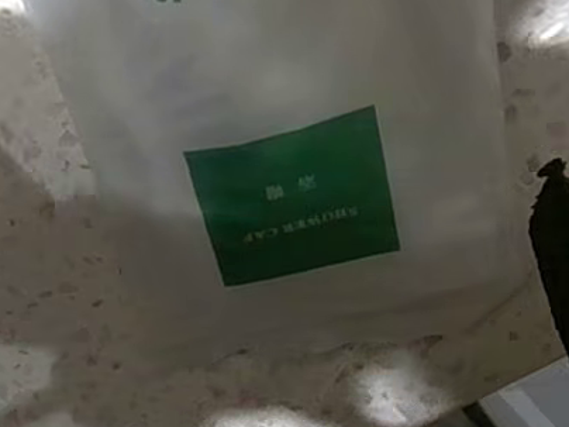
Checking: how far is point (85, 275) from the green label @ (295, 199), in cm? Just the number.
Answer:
4.7
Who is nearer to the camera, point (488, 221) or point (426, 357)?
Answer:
point (488, 221)
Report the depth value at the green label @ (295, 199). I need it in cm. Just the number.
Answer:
14.7
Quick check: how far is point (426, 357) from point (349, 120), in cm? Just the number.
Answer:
6.3
